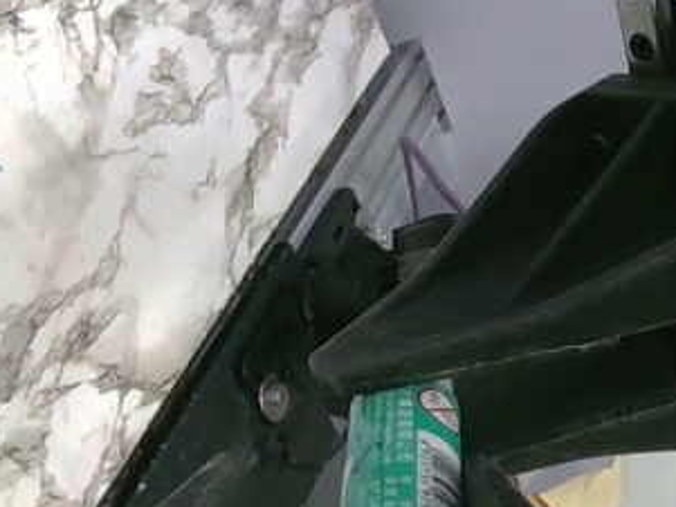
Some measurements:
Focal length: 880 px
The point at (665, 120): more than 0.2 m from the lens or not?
No.
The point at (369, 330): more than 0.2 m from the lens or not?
No.
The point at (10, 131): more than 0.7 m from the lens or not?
No.
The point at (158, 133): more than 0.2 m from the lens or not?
Yes.
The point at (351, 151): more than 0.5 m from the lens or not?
Yes.
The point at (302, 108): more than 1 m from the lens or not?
No.
